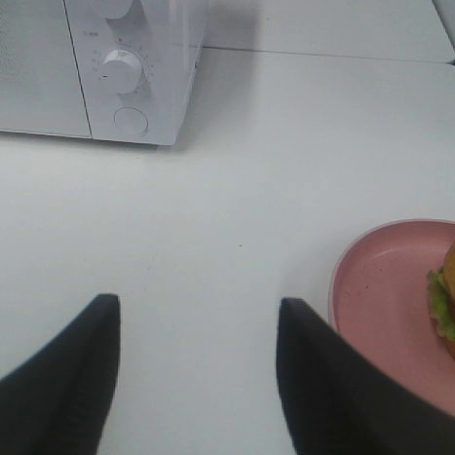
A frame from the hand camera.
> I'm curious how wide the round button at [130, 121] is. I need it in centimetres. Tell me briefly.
Side to side, the width of the round button at [130, 121] is about 3.3 centimetres.
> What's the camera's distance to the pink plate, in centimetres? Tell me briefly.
Measured from the camera, the pink plate is 41.3 centimetres away.
